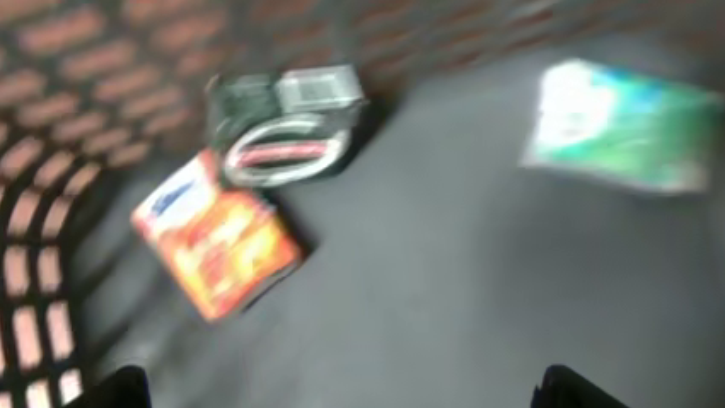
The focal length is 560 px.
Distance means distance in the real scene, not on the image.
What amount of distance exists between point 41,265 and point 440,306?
8.21 inches

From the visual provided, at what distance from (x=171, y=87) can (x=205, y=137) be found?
0.205 ft

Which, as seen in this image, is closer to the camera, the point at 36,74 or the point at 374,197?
the point at 36,74

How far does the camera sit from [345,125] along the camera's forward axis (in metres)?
0.261

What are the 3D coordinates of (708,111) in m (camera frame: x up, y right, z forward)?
(0.047, 0.176, 0.287)

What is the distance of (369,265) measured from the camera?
0.972 ft

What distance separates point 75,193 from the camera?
0.288 metres

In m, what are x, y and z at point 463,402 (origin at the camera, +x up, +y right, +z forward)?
(-0.101, 0.051, 0.284)

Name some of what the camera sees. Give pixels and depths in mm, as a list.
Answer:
- orange packet (219,236): 275 mm
- dark packet (287,134): 259 mm

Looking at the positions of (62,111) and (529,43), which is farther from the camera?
(529,43)

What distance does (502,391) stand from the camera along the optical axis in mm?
284

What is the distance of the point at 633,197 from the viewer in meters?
0.295

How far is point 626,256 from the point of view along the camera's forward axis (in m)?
0.291

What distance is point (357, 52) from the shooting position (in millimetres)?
233

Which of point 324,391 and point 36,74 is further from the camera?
point 324,391

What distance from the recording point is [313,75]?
0.243m

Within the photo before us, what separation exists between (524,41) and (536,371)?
16.5 centimetres

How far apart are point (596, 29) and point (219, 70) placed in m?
0.188
